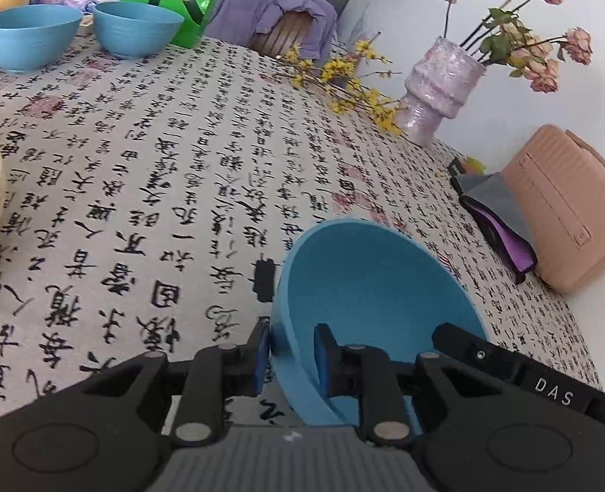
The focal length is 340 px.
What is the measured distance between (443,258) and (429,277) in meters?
0.20

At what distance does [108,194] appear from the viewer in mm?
228

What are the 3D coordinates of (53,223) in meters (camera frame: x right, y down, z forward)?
(-0.171, -0.016, 0.188)

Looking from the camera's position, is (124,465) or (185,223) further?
(185,223)

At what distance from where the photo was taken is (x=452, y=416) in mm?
61

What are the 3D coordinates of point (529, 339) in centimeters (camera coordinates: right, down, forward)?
(31.1, 12.6, 37.6)

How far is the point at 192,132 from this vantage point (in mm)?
335

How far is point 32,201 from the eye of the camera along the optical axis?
0.19 metres

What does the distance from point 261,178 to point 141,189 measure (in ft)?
0.41

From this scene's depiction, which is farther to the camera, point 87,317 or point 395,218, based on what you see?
point 395,218

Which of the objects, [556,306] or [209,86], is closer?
[209,86]

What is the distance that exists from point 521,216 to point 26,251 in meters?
0.68

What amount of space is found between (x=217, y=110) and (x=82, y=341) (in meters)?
0.33

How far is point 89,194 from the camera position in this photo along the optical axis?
219mm

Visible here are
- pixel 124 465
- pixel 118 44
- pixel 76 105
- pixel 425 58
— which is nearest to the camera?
pixel 124 465

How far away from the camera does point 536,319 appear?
1.408ft

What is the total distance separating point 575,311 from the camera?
539 millimetres

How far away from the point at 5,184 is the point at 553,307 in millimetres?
794

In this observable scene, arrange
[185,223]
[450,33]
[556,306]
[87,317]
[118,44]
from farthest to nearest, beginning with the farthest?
[450,33], [556,306], [118,44], [185,223], [87,317]

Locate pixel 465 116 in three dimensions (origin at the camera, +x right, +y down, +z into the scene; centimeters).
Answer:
(56.6, -44.7, 101.9)

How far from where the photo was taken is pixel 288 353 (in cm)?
13.1

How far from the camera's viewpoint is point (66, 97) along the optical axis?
11.08 inches

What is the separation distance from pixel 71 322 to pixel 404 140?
2.228ft
